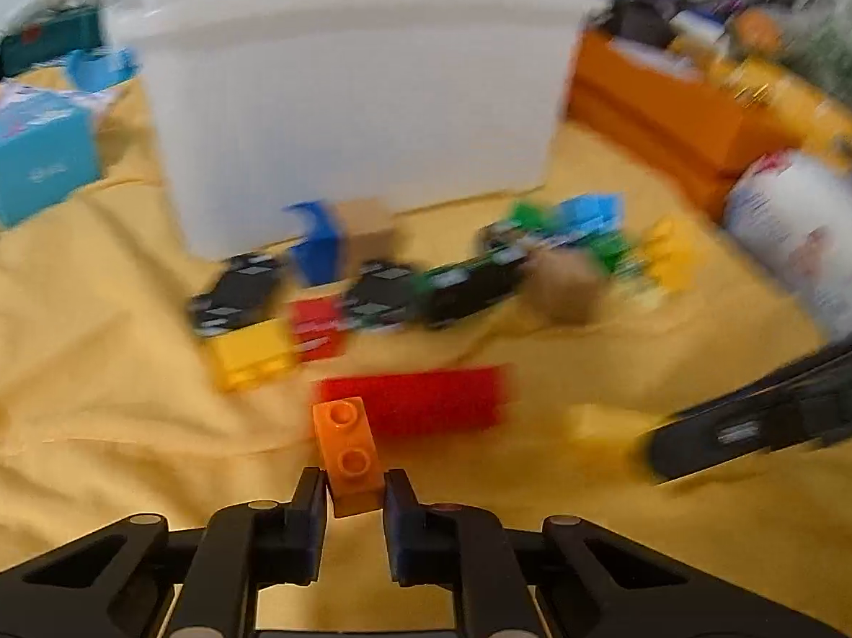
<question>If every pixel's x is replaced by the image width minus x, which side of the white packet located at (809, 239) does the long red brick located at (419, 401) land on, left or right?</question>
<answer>Right.</answer>
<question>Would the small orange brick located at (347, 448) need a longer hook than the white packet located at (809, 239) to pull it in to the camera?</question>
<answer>No.</answer>
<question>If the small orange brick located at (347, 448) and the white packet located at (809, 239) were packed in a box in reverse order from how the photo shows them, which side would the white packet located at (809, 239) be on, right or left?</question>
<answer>Left.</answer>
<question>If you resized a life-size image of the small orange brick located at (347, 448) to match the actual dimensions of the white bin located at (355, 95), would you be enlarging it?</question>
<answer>Yes.</answer>
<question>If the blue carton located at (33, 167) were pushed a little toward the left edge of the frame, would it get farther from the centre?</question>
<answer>Yes.</answer>
